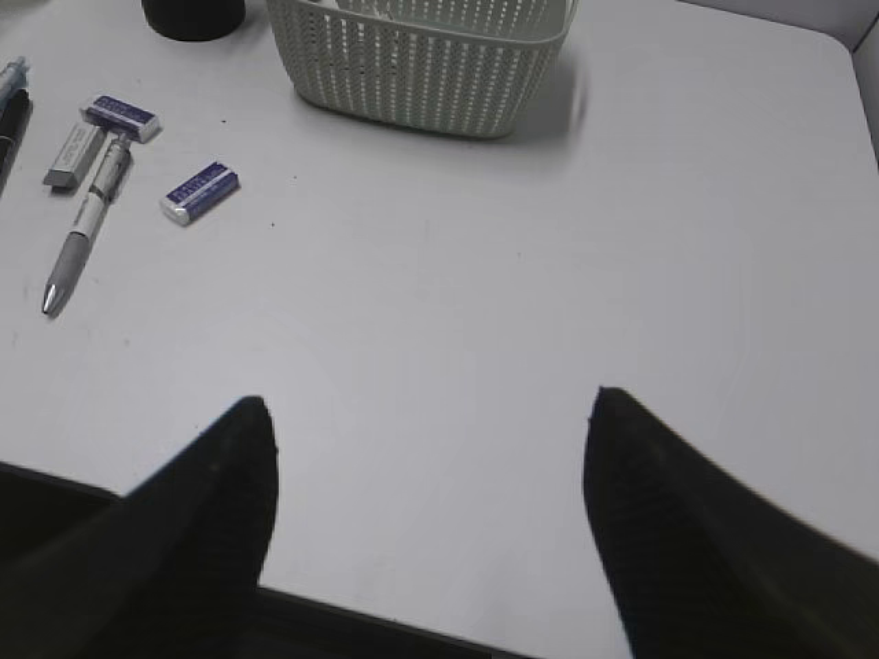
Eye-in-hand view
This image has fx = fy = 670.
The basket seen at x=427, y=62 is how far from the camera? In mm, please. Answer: 437 mm
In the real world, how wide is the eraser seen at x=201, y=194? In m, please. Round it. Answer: 0.02 m
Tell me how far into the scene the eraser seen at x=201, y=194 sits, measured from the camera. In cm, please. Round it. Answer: 43 cm
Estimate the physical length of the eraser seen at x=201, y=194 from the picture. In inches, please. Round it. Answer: 2 in
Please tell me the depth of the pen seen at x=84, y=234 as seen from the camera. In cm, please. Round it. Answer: 41 cm
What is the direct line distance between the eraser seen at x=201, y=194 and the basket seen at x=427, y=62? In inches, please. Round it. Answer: 7 in
